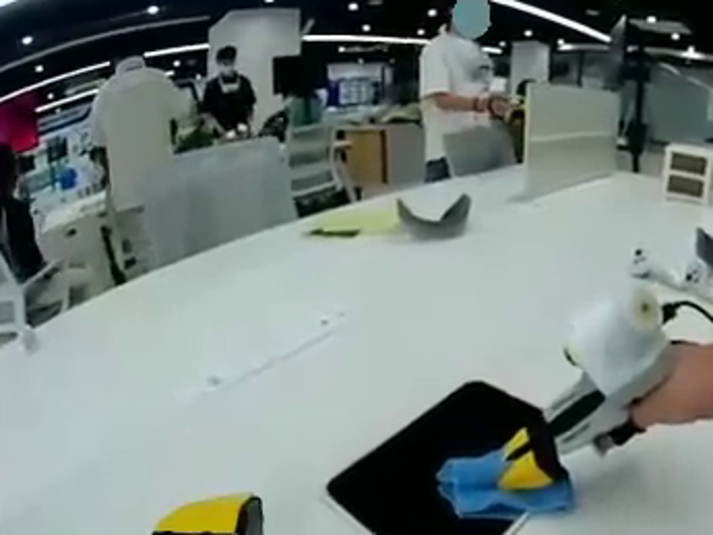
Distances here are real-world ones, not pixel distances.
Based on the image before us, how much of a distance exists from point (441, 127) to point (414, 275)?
3.685ft

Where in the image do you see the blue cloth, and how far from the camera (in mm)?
(490, 488), 330 mm

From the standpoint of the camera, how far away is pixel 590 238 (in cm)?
91.0

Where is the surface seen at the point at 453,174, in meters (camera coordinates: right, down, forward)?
(0.383, -0.383, 1.740)

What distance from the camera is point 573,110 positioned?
129.3 cm

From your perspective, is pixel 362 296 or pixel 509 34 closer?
pixel 362 296

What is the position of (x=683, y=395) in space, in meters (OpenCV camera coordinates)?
(0.228, 0.091, 0.239)

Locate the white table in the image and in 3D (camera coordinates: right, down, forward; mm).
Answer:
(226,403), at (-176, 164, 529)

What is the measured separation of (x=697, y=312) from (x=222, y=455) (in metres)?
0.724

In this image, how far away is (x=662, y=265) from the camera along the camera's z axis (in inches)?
26.32

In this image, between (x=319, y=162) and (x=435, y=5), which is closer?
(x=319, y=162)

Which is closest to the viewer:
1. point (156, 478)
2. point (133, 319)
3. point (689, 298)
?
point (156, 478)

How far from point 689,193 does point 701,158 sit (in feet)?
0.463

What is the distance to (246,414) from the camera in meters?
0.505

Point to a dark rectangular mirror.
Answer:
(426, 480)

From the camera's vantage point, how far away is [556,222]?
1.044 m

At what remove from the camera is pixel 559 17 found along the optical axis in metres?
4.923

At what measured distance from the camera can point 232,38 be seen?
5.297 meters

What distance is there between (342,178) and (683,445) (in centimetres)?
331.5

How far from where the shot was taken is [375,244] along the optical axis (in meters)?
1.001
